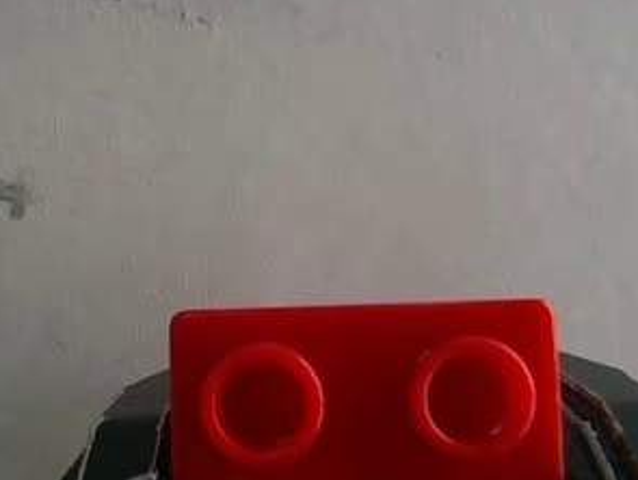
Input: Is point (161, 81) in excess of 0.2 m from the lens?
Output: No
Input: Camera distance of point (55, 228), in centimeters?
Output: 12.2 cm
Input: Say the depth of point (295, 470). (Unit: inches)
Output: 2.7 in
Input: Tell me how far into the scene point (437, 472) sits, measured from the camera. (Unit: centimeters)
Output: 6.8 cm
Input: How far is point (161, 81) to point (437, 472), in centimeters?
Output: 8.3 cm
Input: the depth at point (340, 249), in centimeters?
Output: 12.6 cm
